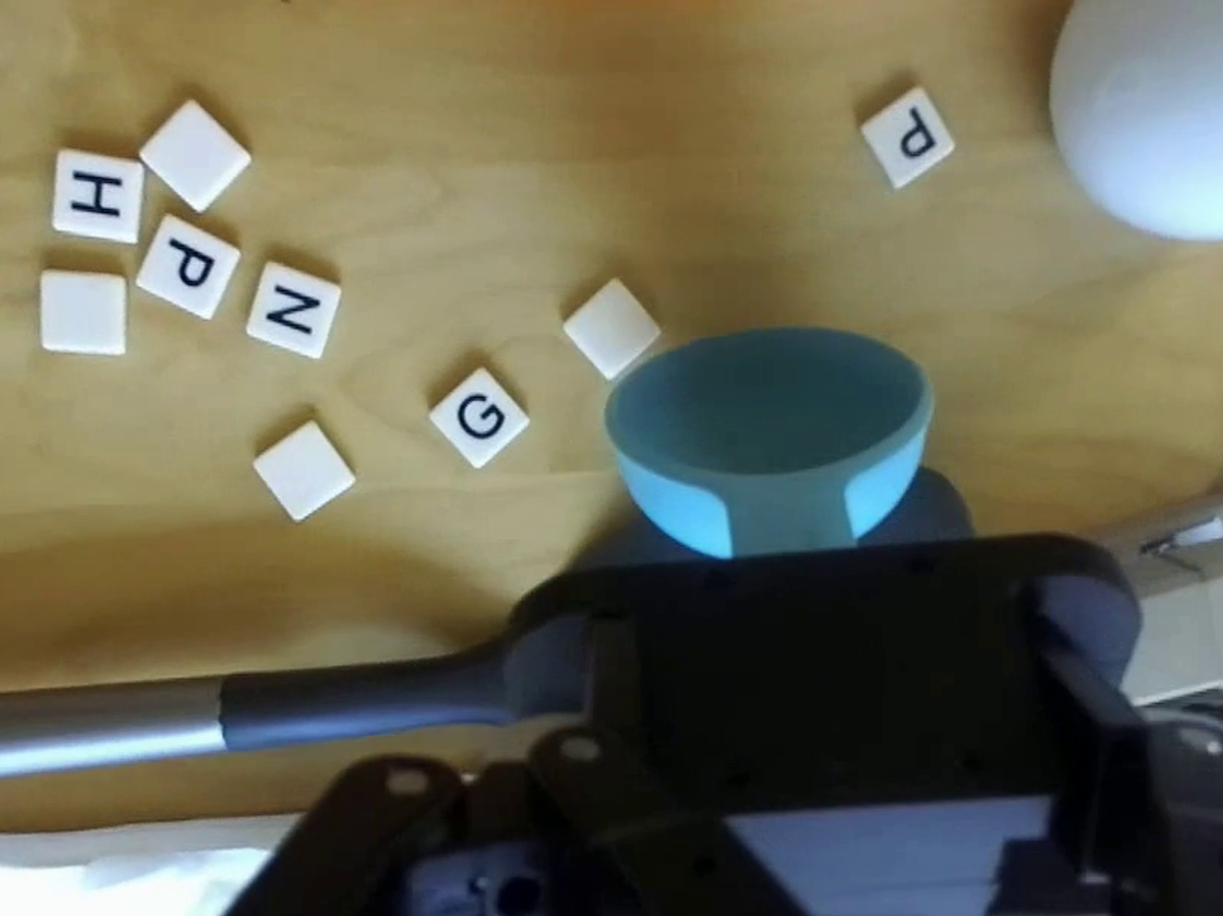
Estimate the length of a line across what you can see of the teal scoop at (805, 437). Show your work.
True size ≈ 5.8 cm
Opposite edges: (615, 455), (929, 426)
Apparent size = √((929 − 615)² + (455 − 426)²) = 315 px
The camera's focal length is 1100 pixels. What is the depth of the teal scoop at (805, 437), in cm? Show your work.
Depth = focal length × true size ÷ apparent size = 1100 × 5.8 ÷ 315 = 20.3 cm
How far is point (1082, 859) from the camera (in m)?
0.136
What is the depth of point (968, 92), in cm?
28.3
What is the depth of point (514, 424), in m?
0.280
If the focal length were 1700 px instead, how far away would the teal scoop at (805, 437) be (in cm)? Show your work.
Depth = focal length × true size ÷ apparent size = 1700 × 5.8 ÷ 315 = 31.3 cm
